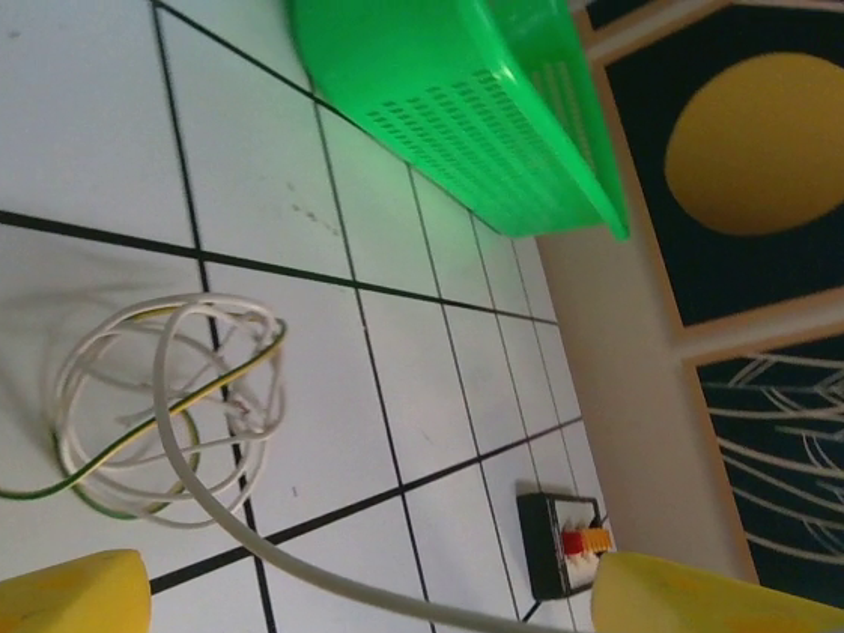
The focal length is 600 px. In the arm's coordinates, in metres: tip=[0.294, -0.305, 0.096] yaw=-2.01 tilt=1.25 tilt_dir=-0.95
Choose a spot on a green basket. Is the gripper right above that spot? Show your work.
Green basket: at (474, 89)
Going straight down, the gripper lands at: (55, 614)
Error right in the image ≈ 0.099 m
Error up in the image ≈ 0.238 m
Image right, in the arm's axes = (cos(yaw), sin(yaw)) = (cos(-2.01), sin(-2.01)) = (-0.425, -0.905)
Image up, in the arm's axes = (-sin(yaw), cos(yaw)) = (0.905, -0.425)
Move = error right × image right + error up × image up = 0.099 × (-0.425, -0.905) + 0.238 × (0.905, -0.425) = (0.173, -0.191) m
Target = tip + move = (0.294, -0.305) + (0.173, -0.191) = (0.467, -0.496) m
Length of the move = √(0.173² + (-0.191)²) = 0.258 m
Lined up (within 0.02 m)? 0.258 ≥ 0.02, so no
